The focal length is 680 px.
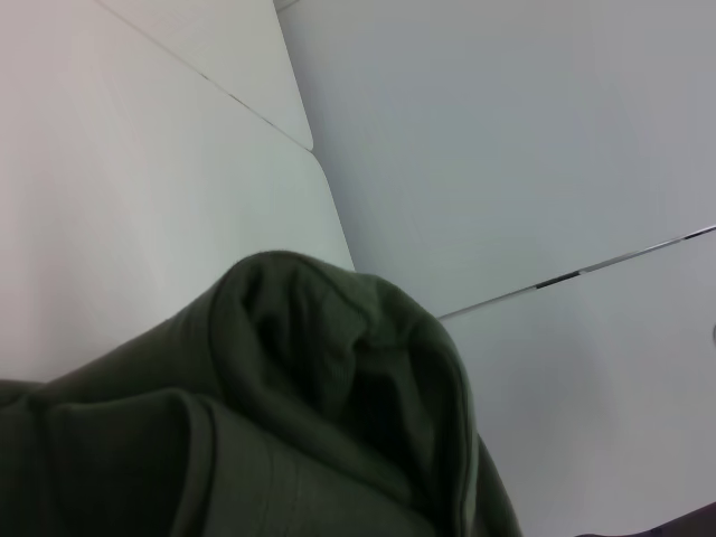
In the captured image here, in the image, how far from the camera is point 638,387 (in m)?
0.622

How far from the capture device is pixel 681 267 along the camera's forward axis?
0.614 meters

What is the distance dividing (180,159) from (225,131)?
0.088m

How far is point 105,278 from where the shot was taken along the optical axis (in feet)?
1.020

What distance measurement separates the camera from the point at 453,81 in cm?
69.2

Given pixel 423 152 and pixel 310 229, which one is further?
pixel 423 152

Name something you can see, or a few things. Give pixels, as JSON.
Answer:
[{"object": "bunched hump", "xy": [281, 449]}]

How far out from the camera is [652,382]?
0.619 meters

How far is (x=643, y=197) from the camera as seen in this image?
0.627 meters

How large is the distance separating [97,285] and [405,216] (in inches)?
17.21

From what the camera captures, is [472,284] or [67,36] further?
[472,284]

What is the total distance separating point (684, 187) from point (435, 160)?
22.9 cm

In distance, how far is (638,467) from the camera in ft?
2.035

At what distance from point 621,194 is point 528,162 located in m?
0.089

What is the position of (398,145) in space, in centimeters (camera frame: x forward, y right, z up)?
(70.8, 5.0, 13.2)

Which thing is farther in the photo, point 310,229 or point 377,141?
point 377,141

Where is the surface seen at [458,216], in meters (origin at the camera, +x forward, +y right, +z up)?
(0.684, 0.108, 0.057)

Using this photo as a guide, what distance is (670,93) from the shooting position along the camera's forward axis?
0.623 metres
